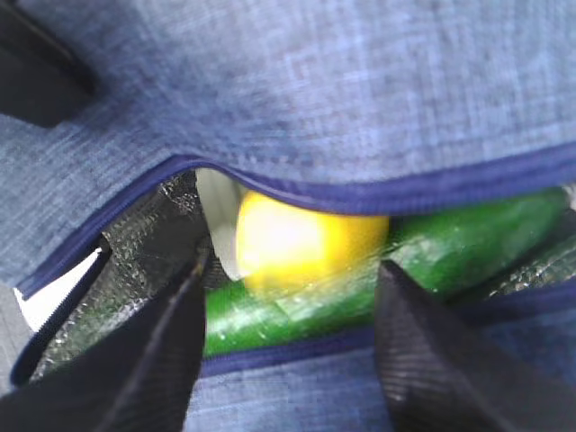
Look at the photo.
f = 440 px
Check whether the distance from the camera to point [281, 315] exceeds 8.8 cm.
yep

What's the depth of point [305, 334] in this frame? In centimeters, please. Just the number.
13.2

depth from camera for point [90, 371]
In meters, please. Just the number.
0.070

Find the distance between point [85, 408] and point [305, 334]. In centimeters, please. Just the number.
8.0

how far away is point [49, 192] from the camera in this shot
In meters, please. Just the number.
0.128

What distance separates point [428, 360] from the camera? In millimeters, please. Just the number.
78

